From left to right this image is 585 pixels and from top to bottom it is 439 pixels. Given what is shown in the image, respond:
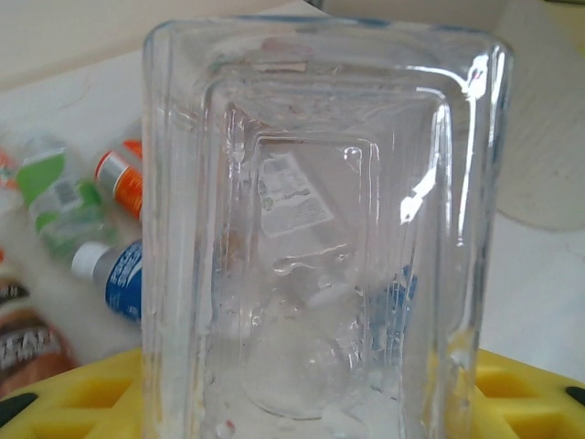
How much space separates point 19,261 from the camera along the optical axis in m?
0.32

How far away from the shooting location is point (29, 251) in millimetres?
322

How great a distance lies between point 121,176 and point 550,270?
44.6cm

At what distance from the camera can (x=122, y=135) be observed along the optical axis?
0.42 m

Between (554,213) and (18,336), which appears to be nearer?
(18,336)

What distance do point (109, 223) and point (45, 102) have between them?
25.4 cm

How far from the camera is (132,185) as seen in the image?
31.3cm

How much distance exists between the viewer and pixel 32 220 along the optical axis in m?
0.29

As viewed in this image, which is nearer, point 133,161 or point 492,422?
point 492,422

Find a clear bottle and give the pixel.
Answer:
(320, 238)

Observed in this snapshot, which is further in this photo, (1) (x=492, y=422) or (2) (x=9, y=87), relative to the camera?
(2) (x=9, y=87)

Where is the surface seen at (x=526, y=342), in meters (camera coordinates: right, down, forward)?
(0.215, 0.114, 0.329)

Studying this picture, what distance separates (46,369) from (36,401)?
0.663 ft

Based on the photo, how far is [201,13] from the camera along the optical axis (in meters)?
0.59

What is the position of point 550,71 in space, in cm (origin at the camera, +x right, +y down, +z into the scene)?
(22.5, -12.8, 31.0)

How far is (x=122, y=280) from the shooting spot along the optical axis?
0.839 ft

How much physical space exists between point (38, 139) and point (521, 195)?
50.2 cm

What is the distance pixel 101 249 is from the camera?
28.5cm
